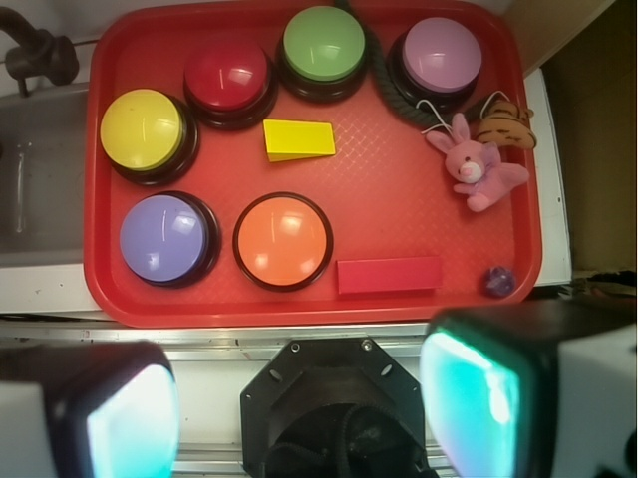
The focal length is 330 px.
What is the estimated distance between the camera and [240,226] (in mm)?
266

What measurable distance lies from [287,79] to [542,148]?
0.256 metres

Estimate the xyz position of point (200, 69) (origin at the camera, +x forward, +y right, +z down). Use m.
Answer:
(0.268, -0.085, -0.146)

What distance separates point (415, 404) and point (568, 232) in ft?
0.738

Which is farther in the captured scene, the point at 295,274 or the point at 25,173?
the point at 25,173

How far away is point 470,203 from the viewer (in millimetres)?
281

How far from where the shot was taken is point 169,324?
0.282m

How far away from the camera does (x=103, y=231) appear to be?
0.957 ft

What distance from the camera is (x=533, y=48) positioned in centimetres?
27.0

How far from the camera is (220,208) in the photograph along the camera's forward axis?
297mm

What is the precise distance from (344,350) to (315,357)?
2.5cm

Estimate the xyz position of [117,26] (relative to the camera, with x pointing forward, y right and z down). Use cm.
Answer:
(28.9, -17.5, -20.5)

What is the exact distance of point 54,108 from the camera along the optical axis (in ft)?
1.069

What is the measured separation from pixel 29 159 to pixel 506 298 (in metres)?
0.490

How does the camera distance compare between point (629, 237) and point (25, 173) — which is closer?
point (629, 237)

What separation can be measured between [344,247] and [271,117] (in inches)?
5.37

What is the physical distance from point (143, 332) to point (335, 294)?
0.570 feet

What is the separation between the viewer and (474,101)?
295 mm

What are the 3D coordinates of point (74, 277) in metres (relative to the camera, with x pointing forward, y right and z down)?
(0.302, -0.218, 0.032)

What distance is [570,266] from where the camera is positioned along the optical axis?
30.3 cm
